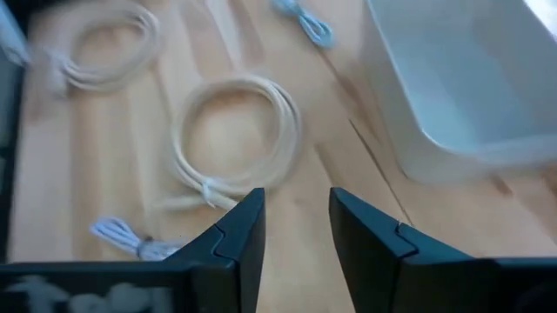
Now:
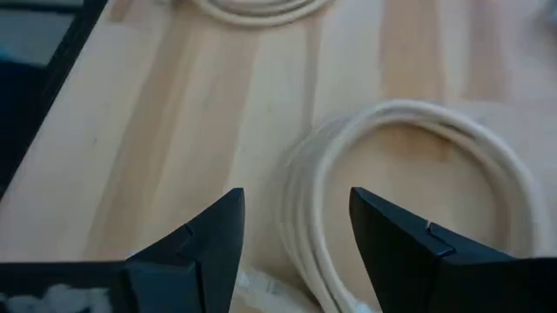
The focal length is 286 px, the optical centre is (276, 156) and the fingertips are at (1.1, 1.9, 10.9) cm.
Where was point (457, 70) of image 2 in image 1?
[236, 51]
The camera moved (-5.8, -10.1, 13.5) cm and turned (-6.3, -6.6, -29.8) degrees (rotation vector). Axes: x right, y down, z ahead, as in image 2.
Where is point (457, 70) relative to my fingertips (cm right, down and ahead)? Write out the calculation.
In image 1: (236, 51)
Lens distortion: small
Without the rotation = (236, 51) rotated by (6.3, 6.6, 29.8) degrees = (335, 17)
Shift in x = 335 − 457 = -122 px
Pixels from centre = 335 − 276 = 59 px
Depth = (focal length × move right − pixels from centre × move ahead) / shift = (286 × (-5.8) − 59 × 13.5) / (-122) = (-1658.8 − 796.5) / (-122) = -2455.3 / (-122) = 20.1 cm
Right of the camera ≈ 12.9 cm
Down from the camera ≈ -6.1 cm
From the fingertips = (right, down, depth) − fingertips = (12.9, -6.1, 20.1) − (1.1, 1.9, 10.9) = (11.8, -8.0, 9.2) cm
Between the fingers? no
